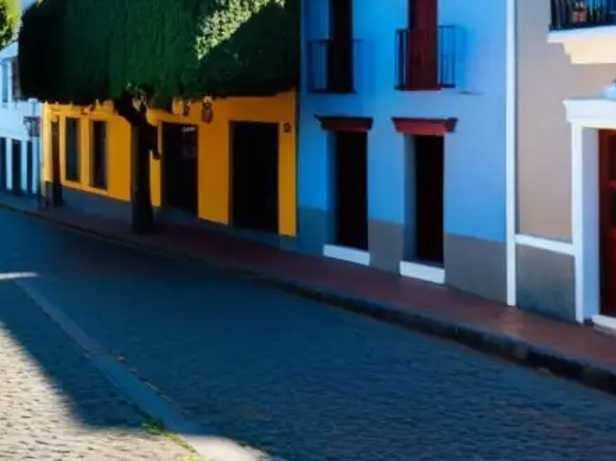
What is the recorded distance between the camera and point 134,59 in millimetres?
22004

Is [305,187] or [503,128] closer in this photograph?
[503,128]

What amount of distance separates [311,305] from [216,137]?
9.42 meters

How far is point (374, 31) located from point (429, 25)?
1.66 metres

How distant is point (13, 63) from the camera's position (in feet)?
129

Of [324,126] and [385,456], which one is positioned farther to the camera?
[324,126]

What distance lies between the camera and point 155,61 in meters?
21.3

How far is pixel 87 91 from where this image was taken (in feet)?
81.4

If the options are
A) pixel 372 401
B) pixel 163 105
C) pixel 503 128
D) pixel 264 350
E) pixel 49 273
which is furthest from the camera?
pixel 163 105

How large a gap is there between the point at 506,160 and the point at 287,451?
774 centimetres

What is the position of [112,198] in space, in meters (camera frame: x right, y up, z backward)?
(-4.52, 0.74, -31.43)

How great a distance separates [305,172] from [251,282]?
327 cm

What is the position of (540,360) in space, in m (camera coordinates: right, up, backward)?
(2.02, -1.13, -12.18)

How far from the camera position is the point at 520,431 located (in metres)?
9.39

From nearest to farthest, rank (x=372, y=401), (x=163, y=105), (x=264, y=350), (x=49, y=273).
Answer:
(x=372, y=401) < (x=264, y=350) < (x=49, y=273) < (x=163, y=105)

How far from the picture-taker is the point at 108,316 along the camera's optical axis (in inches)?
586

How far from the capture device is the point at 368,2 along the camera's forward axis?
19565mm

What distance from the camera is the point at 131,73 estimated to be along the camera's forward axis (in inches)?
872

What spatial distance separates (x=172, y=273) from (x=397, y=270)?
3409mm

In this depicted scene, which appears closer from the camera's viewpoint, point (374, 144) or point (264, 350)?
point (264, 350)

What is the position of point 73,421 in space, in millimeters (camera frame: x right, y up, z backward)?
(-1596, -1297, -9284)

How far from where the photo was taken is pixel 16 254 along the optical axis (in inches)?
897

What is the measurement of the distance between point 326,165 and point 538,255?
690cm
